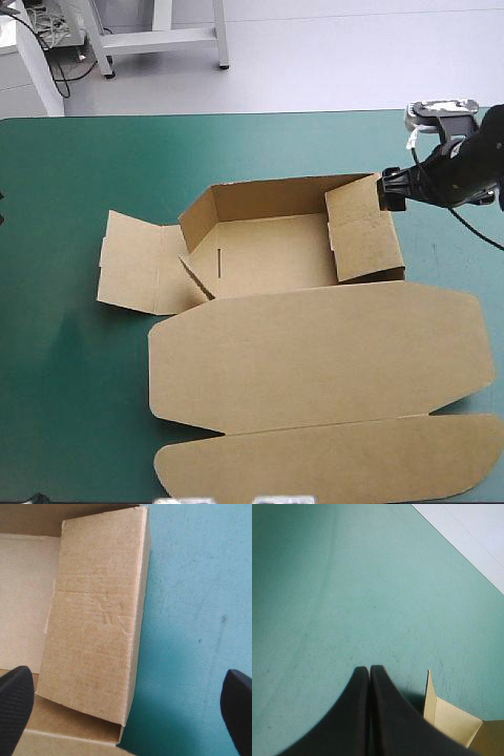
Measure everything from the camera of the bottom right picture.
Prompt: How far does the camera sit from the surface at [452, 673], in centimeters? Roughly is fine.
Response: I'd say 43 centimeters.

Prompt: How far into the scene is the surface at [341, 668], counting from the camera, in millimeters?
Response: Around 308 millimeters.

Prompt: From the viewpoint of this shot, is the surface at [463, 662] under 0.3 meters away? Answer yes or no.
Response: no

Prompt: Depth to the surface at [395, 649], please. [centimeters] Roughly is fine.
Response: Maybe 37 centimeters.

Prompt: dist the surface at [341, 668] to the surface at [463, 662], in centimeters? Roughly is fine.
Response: About 24 centimeters.

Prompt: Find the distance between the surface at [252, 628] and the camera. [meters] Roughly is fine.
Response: It's roughly 0.26 meters from the lens.

